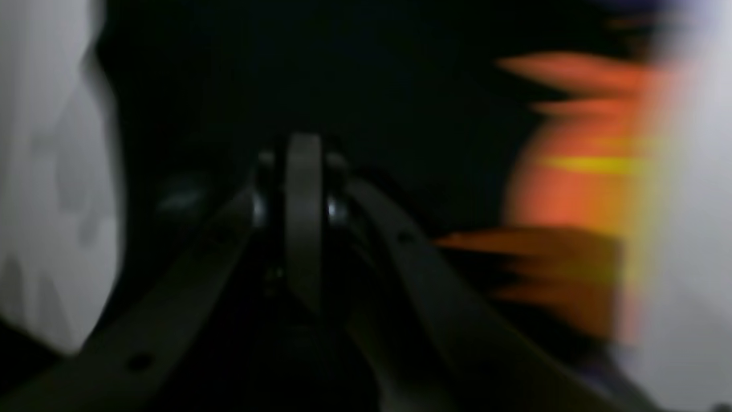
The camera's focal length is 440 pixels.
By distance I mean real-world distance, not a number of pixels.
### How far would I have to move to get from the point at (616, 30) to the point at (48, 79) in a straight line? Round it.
13 inches

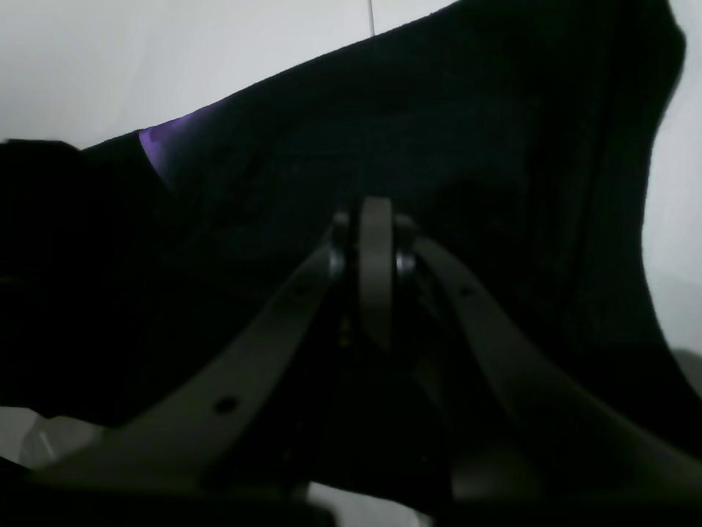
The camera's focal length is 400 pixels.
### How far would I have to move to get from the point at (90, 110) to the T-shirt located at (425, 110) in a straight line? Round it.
10 inches

